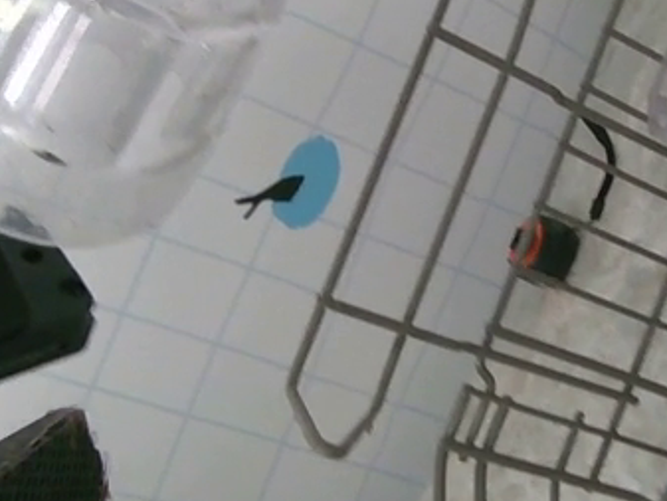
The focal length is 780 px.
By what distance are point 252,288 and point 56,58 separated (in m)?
0.523

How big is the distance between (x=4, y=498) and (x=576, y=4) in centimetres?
73.0

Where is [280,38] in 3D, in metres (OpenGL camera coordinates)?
(-0.046, 0.182, -0.664)

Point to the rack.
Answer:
(450, 218)

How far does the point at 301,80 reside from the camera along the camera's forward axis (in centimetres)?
67.4

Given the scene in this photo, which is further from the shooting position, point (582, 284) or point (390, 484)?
point (390, 484)

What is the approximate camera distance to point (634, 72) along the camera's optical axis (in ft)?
1.977

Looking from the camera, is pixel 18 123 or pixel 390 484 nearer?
pixel 18 123

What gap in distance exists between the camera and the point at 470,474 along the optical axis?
630 millimetres

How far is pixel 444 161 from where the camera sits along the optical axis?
712 millimetres

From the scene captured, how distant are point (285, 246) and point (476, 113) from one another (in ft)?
0.698

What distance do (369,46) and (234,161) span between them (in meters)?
0.155

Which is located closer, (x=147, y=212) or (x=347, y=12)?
(x=147, y=212)

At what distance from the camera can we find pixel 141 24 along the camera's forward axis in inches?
6.80

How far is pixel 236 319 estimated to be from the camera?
0.699 meters

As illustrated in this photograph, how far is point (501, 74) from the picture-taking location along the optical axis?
1.023ft

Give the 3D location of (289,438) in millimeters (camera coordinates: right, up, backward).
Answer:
(-36, -166, -727)

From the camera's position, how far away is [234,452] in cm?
71.9

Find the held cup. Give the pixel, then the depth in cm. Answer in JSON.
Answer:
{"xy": [111, 28], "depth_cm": 17.3}
